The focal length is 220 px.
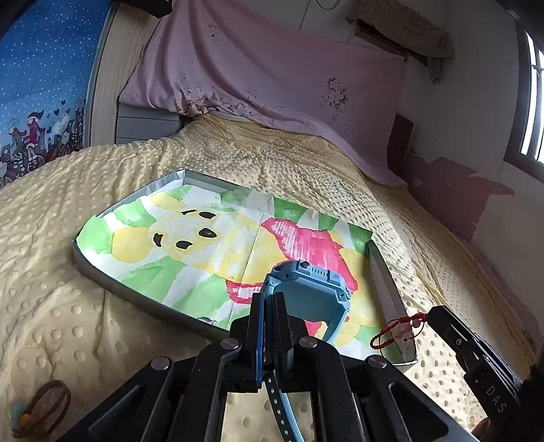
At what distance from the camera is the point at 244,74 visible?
1.14m

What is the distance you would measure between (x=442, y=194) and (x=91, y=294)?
4.880 feet

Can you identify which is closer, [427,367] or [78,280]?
[78,280]

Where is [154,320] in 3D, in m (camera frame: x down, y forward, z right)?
(0.076, 0.145, -0.093)

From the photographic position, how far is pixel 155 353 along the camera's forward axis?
0.12 metres

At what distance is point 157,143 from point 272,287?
22.69 inches

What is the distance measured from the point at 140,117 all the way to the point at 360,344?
1345 millimetres

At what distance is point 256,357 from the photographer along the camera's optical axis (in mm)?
67

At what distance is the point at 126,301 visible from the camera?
0.485 ft

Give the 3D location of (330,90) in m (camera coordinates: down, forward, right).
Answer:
(-0.870, 1.267, 0.385)

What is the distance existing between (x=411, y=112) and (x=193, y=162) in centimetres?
162.8

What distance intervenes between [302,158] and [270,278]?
2.551 ft

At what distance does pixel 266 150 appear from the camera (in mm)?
852

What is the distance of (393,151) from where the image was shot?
1.41m

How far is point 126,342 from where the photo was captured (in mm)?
120

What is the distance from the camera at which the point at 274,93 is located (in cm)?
120.1

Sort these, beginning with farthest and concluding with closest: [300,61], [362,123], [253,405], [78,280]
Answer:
1. [362,123]
2. [300,61]
3. [78,280]
4. [253,405]

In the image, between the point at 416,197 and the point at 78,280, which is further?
the point at 416,197

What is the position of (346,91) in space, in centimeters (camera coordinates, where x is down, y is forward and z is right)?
(-88.1, 126.9, 50.0)

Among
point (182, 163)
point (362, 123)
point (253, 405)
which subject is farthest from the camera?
point (362, 123)

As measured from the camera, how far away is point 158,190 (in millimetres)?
297

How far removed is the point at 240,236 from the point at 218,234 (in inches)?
1.23
